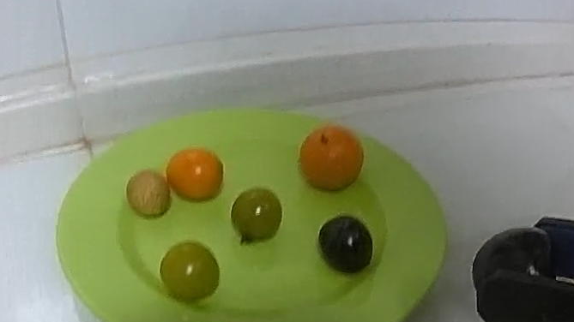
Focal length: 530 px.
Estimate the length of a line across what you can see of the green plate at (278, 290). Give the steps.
True size ≈ 21.5 cm
Edges: (59, 213), (444, 249)
Apparent size = sqrt((444 - 59)^2 + (249 - 213)^2) = 387 px
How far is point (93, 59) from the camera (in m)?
0.367
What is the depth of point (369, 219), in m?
0.300
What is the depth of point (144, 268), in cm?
27.6
